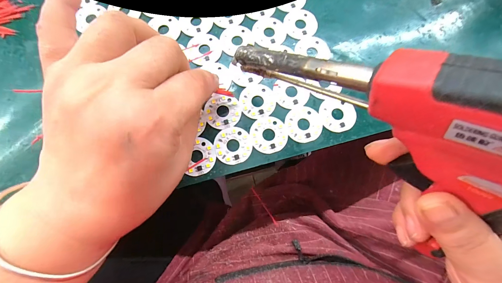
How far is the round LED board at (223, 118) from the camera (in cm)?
19.8
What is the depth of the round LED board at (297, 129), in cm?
19.5
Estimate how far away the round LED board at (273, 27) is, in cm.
21.6
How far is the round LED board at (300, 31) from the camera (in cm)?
21.8
